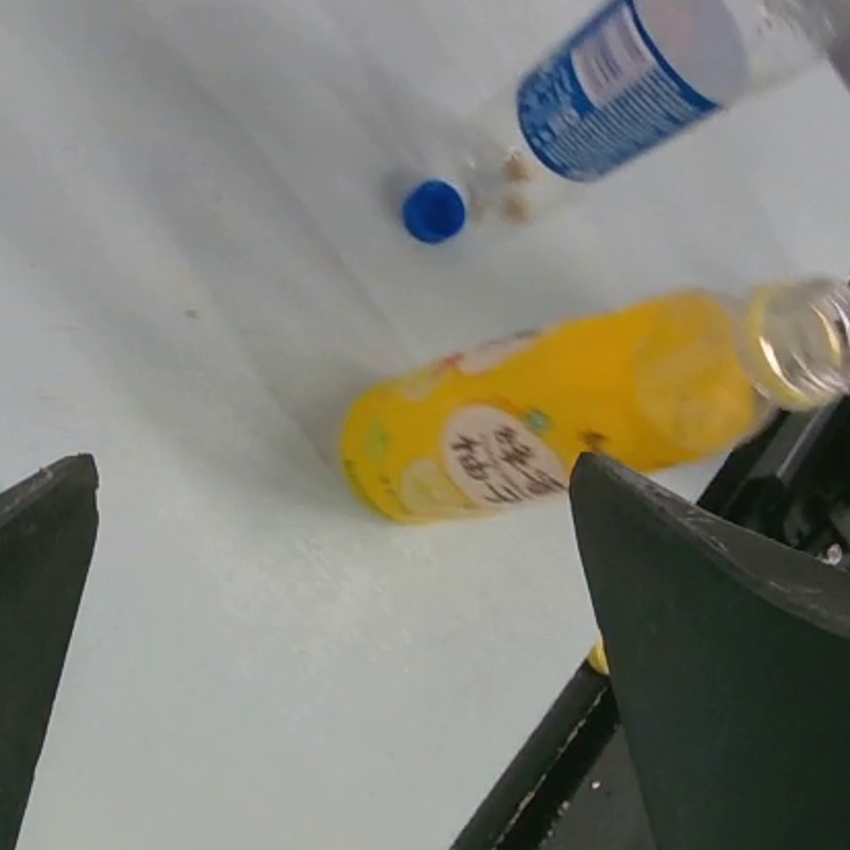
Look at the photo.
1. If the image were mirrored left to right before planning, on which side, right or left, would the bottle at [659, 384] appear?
left
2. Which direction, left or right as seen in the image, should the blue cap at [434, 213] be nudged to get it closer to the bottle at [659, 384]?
right
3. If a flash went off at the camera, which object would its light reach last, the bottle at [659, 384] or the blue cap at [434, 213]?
the blue cap
